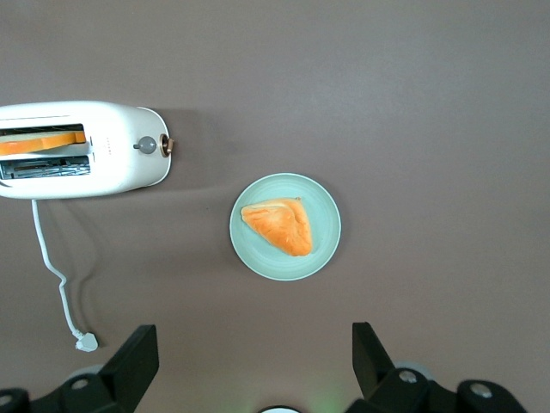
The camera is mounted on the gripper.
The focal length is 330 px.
[request] Depth of the toaster button seen at (166, 144) from the viewer in metres?
[reply] 0.553m
[request] how far past the spot at (222, 35) is the spot at (54, 322), depth-wise
I need it in metres.
[reply] 0.107m
[request] Depth difference? the spot at (299, 383) vs. the spot at (290, 17). I need it in metres.
[reply] 0.128m
[request] Compute the depth of the spot at (281, 116) in camera coordinates. I need it in metres.
[reply] 0.580m
[request] Quick one: depth of the spot at (484, 16) in metres?
[reply] 0.542m
[request] I'd like to know the distance between the toaster button seen at (166, 144) and the spot at (508, 98). I need it in metres.
[reply] 0.590m
[request] Say the depth of the spot at (508, 98). I need it in metres.
[reply] 0.565m
